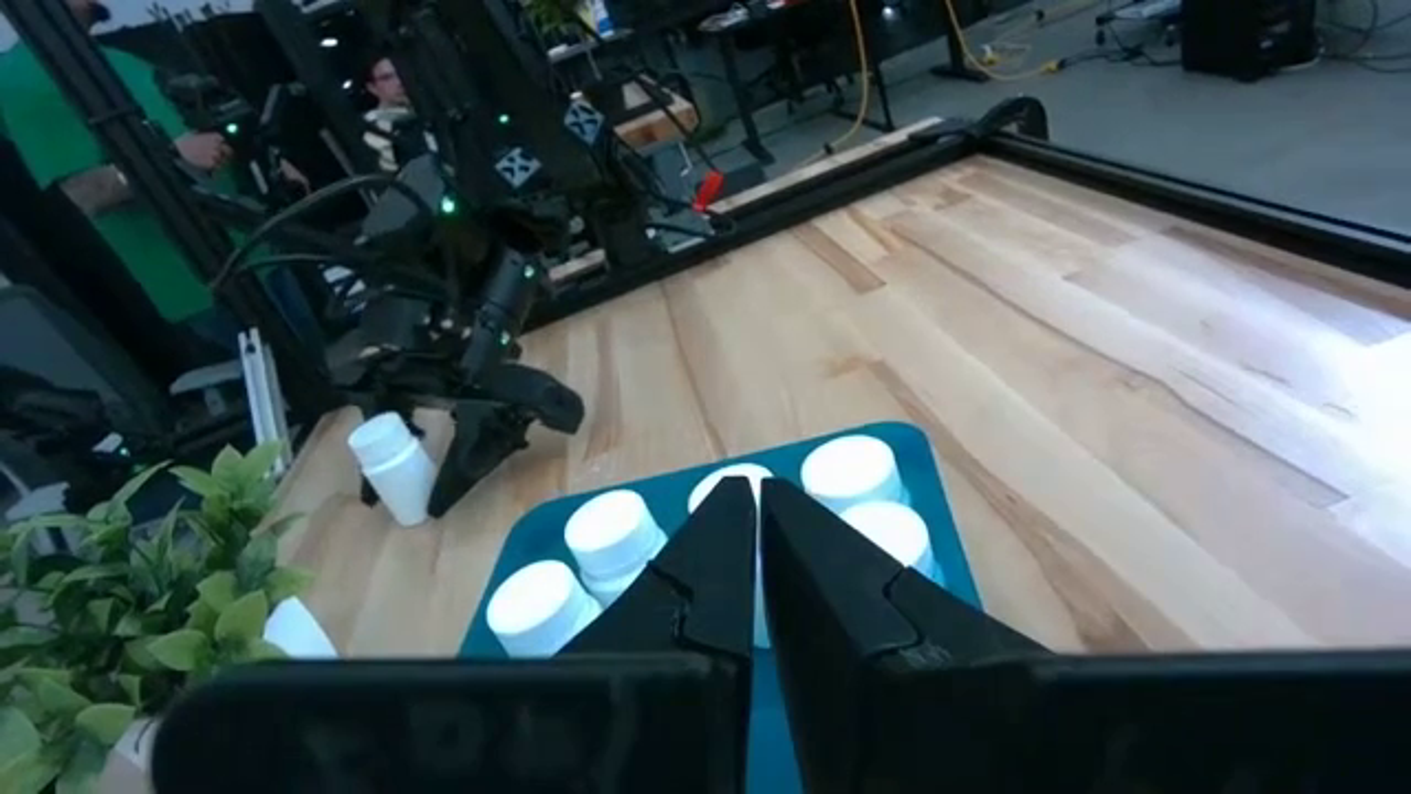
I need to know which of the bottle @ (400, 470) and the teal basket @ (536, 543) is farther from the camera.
the bottle
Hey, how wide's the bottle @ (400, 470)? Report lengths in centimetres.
3.9 centimetres
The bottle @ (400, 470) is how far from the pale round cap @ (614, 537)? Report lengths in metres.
0.246 metres
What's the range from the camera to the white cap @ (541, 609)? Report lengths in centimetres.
26.2 centimetres
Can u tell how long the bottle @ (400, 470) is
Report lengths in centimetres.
7.1 centimetres
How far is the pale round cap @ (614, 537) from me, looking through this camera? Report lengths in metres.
0.284 metres
